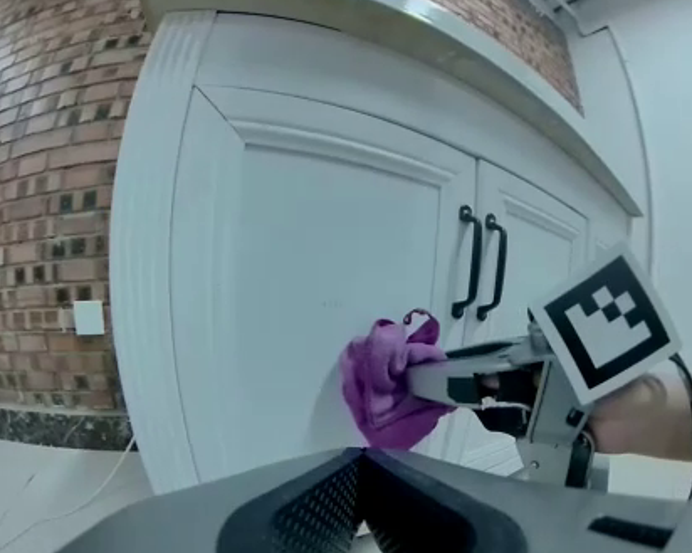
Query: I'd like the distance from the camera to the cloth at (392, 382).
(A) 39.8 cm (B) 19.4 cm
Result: B
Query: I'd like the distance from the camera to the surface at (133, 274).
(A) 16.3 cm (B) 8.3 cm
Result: A
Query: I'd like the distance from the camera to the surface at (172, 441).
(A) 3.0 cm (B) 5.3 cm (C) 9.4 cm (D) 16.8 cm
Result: D
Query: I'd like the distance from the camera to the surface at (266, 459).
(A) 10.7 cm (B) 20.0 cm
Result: B
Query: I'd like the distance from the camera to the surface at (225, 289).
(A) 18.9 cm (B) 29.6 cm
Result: A
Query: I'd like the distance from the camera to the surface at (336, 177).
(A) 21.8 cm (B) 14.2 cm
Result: A
